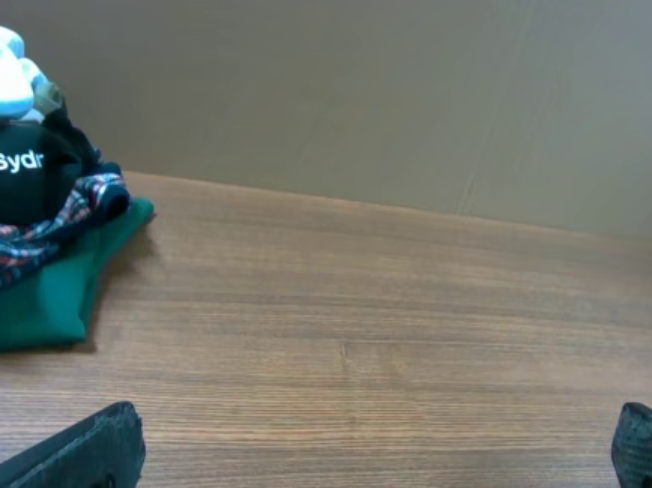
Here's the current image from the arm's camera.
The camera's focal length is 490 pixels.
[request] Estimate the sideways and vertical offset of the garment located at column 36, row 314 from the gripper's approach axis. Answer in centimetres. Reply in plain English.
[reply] The sideways and vertical offset from the gripper's axis to the garment located at column 36, row 314 is 22.0cm left and 9.7cm down.
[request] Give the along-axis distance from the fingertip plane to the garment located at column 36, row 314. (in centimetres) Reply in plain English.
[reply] The along-axis distance from the fingertips to the garment located at column 36, row 314 works out to 18.8cm.
